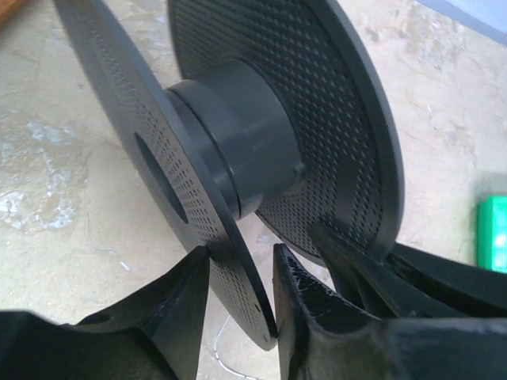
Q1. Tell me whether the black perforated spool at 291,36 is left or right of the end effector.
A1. Right

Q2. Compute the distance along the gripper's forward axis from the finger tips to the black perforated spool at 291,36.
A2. Approximately 4.7 cm

